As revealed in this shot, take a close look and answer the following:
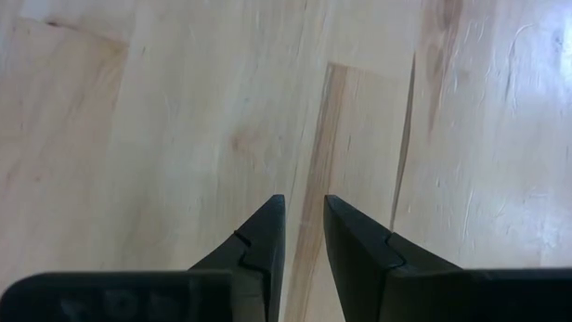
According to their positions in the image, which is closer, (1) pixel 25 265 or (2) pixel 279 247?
(2) pixel 279 247

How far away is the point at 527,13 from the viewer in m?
0.166

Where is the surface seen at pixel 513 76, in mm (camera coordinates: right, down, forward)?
(121, -45, 162)

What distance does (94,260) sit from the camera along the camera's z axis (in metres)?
0.120

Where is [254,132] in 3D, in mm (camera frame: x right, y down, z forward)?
(-14, -13, 135)

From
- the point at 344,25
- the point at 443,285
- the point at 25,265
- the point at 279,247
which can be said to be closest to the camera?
the point at 443,285

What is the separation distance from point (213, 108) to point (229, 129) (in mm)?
12

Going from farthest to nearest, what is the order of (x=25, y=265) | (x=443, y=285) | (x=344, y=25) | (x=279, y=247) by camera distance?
(x=344, y=25)
(x=25, y=265)
(x=279, y=247)
(x=443, y=285)

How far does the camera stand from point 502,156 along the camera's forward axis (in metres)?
0.158

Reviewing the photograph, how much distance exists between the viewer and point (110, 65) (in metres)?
0.126

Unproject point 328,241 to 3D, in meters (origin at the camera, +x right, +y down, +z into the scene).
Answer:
(0.013, 0.026, 0.097)

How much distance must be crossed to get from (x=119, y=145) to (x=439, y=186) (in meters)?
0.149

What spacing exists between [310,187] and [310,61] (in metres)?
0.059

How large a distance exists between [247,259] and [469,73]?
0.154 meters

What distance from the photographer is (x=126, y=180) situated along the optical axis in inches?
4.89

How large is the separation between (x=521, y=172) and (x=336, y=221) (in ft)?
0.435

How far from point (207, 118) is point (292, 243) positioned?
6.7 cm

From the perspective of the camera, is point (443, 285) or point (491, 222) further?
point (491, 222)

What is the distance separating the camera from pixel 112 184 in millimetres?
123

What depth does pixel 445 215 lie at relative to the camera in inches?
5.90

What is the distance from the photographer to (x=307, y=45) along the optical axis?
0.466 ft

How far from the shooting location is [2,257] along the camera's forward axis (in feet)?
0.375

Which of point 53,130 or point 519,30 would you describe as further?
point 519,30
